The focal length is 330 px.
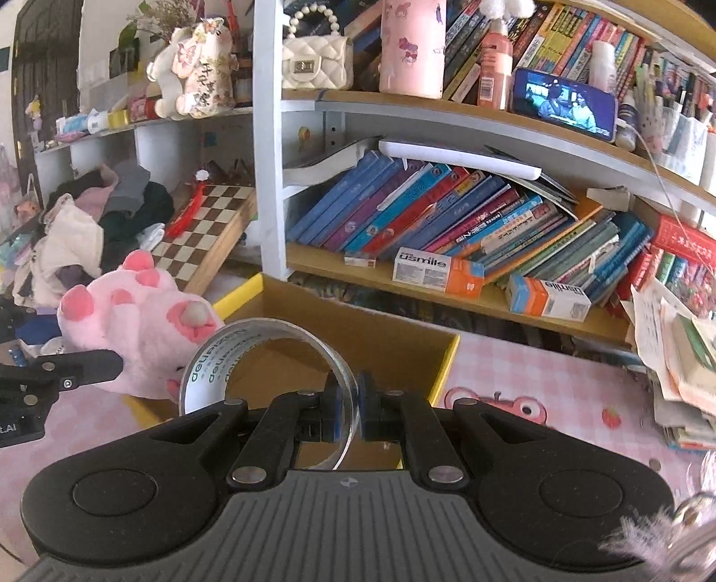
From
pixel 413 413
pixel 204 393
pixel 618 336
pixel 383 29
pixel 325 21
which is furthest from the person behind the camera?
pixel 618 336

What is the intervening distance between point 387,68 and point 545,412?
49.3cm

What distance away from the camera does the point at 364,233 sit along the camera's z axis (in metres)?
0.58

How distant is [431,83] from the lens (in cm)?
35.5

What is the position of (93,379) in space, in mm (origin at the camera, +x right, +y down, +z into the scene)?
(-131, 42, 133)

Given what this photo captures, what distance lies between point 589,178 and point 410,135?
376mm

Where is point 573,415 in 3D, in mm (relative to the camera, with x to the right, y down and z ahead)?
(303, 157, 353)

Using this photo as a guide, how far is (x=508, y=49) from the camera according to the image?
0.31m

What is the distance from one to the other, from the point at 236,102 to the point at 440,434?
63.9 cm

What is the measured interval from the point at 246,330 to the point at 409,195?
452 mm

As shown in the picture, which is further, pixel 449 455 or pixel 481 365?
pixel 481 365

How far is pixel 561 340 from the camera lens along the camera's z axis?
0.57 metres

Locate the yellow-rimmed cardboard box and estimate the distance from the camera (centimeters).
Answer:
[447,353], 29.3 centimeters

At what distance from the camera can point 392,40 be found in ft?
1.08

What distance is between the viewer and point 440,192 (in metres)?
0.50

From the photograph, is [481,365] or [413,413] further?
[481,365]

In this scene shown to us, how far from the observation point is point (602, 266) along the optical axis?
45.0 centimetres

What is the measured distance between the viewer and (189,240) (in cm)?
52.4

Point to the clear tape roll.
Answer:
(264, 358)
